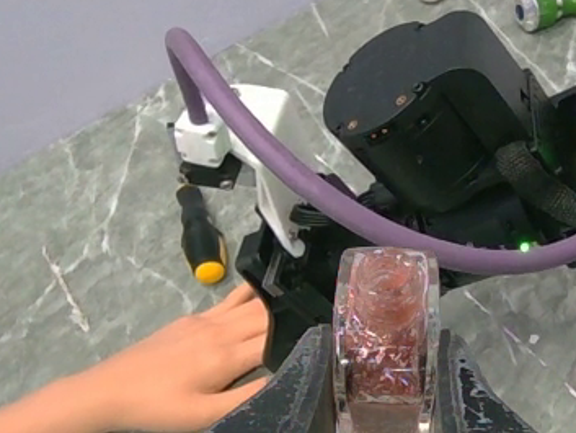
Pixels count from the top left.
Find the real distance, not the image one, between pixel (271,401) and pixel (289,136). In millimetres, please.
Approximately 235 mm

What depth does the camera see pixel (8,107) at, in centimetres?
Approximately 68.0 cm

